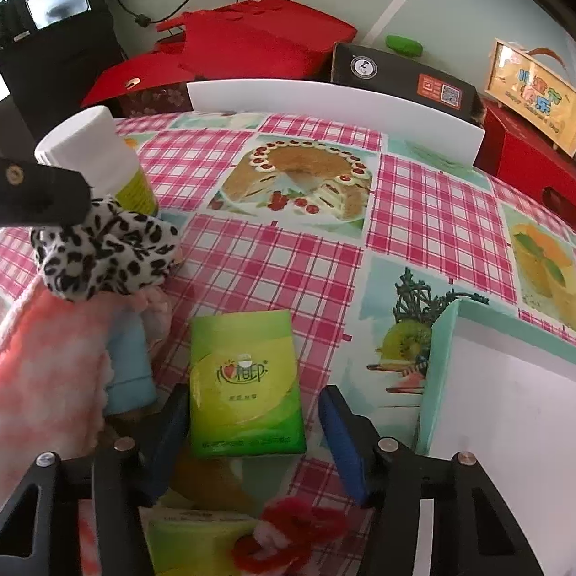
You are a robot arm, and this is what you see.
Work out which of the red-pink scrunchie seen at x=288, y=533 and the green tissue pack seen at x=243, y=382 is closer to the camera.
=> The red-pink scrunchie is closest.
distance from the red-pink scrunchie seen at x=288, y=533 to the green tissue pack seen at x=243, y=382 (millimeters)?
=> I'd say 63 millimeters.
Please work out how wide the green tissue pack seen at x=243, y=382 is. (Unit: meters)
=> Roughly 0.046 meters.
